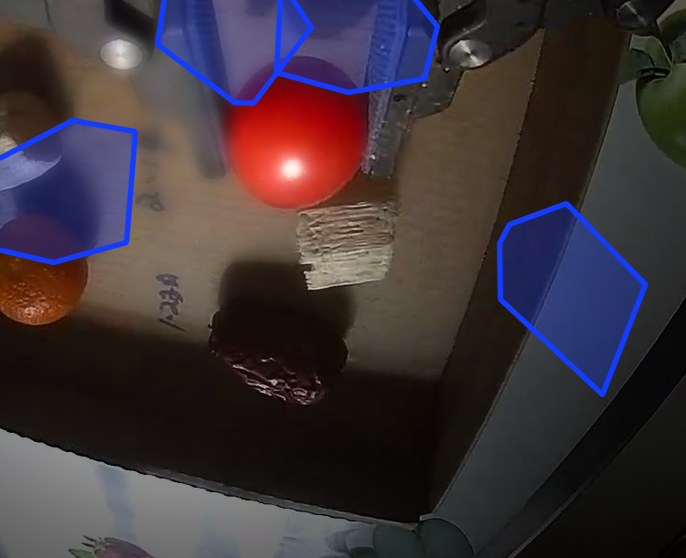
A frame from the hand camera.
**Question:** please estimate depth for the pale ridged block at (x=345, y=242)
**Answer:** Looks like 13.9 cm.

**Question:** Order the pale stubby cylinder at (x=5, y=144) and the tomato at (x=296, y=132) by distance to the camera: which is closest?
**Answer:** That would be the tomato.

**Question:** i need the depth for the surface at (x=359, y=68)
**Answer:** I'd say 14.3 cm.

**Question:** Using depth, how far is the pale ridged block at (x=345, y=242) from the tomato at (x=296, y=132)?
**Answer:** I'd say 4.8 cm.

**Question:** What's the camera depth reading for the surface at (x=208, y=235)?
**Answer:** That's 17.1 cm.

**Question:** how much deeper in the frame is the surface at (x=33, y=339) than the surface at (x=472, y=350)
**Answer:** The surface at (x=33, y=339) sits 2.6 cm further back.

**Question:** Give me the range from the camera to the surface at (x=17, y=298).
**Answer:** About 15.2 cm from the camera.

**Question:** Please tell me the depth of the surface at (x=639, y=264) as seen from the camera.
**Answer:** Roughly 15.3 cm from the viewpoint.

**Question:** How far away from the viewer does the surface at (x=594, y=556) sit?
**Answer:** That's 147.7 cm.

